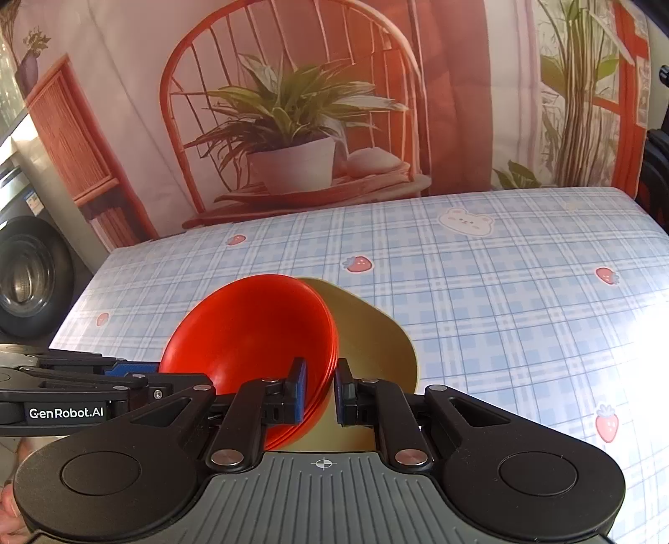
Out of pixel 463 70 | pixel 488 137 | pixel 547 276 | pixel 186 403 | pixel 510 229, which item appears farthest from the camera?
pixel 488 137

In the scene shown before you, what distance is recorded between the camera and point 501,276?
0.264 meters

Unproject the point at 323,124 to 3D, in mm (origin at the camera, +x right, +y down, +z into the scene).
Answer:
(-1, -253, 426)

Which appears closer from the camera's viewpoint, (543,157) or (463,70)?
(463,70)

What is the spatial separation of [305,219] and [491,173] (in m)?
0.338

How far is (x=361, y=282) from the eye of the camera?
1.000 ft

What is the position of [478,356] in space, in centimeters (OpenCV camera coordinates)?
(11.9, 4.9, 21.8)

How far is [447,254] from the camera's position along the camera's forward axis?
0.301 m

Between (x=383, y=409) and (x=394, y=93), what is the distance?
44.9cm

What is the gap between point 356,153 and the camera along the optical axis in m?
0.460

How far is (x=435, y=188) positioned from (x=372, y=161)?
124 millimetres

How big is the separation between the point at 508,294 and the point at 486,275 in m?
0.031

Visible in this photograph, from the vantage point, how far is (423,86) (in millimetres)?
368

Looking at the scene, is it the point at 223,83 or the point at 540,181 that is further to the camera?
the point at 540,181

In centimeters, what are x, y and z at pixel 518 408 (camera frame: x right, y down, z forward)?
(13.8, 8.1, 18.0)

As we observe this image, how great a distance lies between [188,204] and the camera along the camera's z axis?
1.786 feet

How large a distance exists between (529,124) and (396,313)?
0.417 meters

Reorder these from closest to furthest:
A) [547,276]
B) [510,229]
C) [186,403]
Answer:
[186,403] < [547,276] < [510,229]

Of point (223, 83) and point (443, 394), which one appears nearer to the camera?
point (443, 394)

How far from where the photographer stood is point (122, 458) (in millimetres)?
49

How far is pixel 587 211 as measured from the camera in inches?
11.52

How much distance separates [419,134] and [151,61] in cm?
44.5

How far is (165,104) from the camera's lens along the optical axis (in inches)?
15.49
